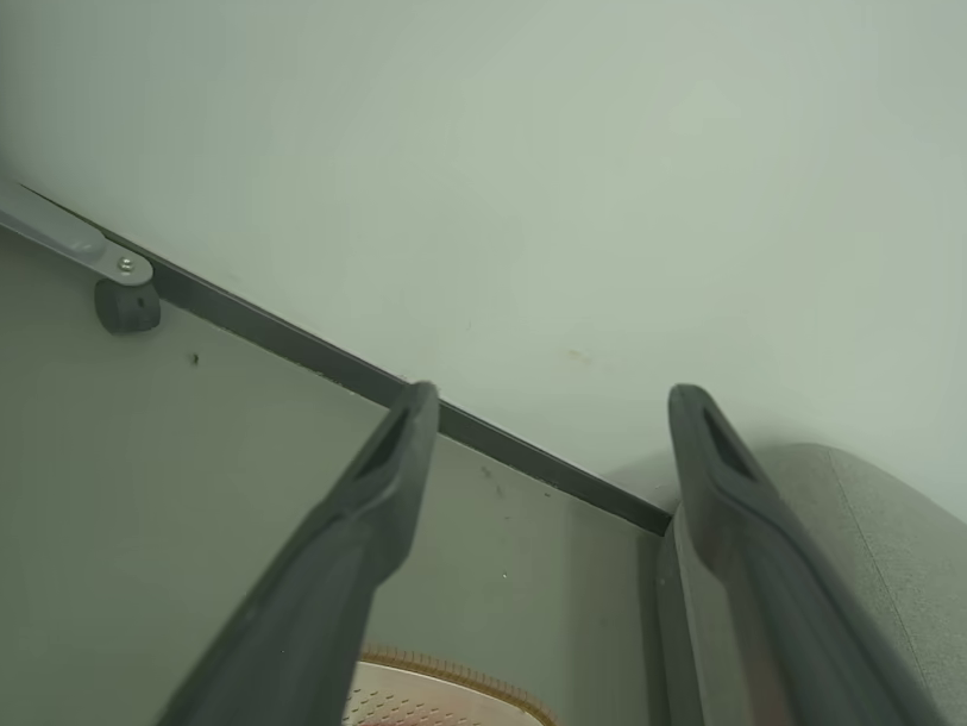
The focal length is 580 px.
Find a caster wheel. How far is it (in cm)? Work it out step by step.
Location: (125, 304)
Opposite edges: (95, 307), (159, 307)
Span in pixels = 159 − 95 = 64 px
Real span ≈ 5.9 cm
Depth = focal length × real span / span in pixels = 580 × 5.9 / 64 = 53.5 cm
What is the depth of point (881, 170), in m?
0.535
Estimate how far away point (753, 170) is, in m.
0.537
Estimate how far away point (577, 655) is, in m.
0.681
